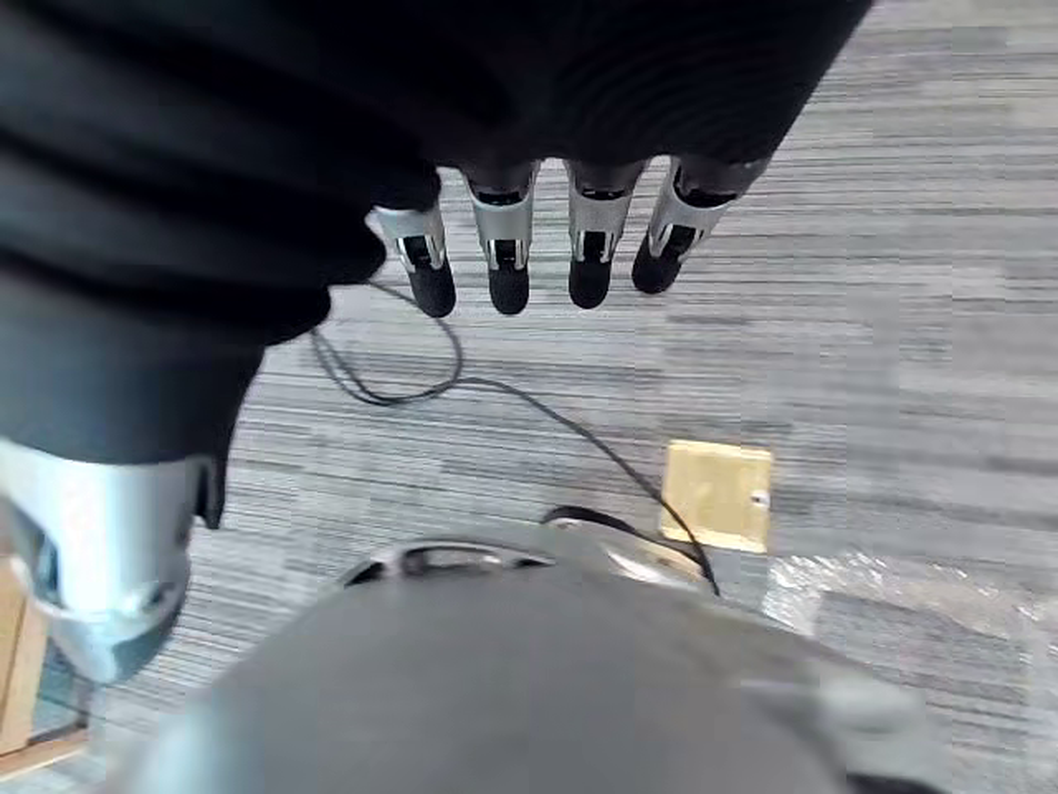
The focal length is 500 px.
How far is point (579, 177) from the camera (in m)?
0.110
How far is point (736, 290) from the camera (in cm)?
59.0
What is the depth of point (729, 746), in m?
0.114
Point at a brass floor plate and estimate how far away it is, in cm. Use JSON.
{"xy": [718, 483], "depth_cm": 54.6}
